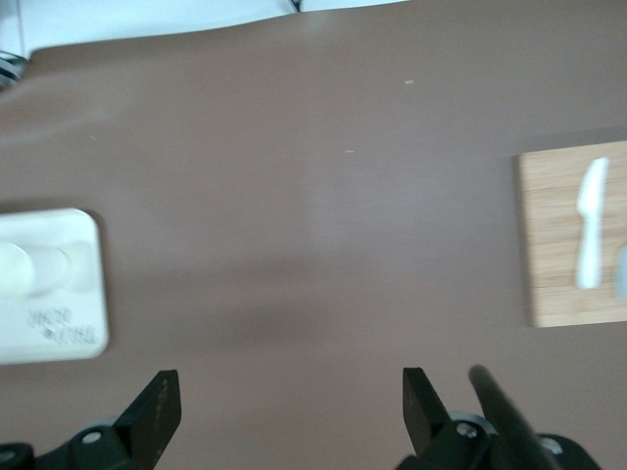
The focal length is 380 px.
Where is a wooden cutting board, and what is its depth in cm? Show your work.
Pixel: (552, 173)
Endpoints: (572, 148), (586, 323)
Apparent size = sqrt((586 - 572)^2 + (323 - 148)^2) = 176 px
True size: about 23.4 cm
Distance = focal length * true size / apparent size = 380 * 23.4 / 176 = 50.5 cm
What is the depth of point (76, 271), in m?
0.56
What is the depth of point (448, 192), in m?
0.53
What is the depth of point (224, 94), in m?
0.55
